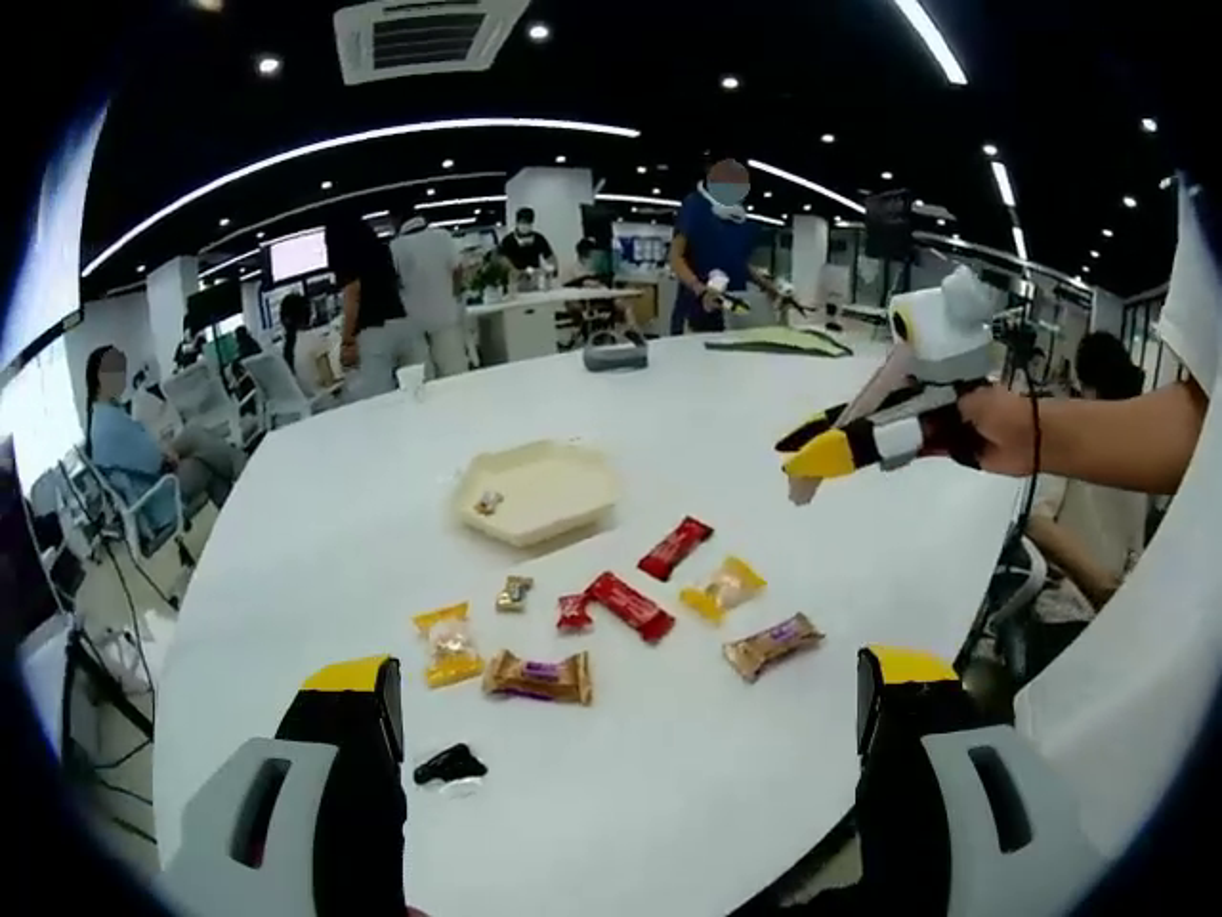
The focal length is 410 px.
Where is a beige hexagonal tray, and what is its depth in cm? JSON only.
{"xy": [539, 493], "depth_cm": 51.2}
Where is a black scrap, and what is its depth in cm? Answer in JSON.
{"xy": [451, 767], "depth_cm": 20.4}
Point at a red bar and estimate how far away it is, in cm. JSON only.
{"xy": [673, 547], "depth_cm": 40.6}
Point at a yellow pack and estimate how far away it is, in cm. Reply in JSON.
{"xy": [722, 587], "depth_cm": 34.5}
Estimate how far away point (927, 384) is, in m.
0.218
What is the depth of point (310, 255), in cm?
184.3
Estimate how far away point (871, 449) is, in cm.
22.5
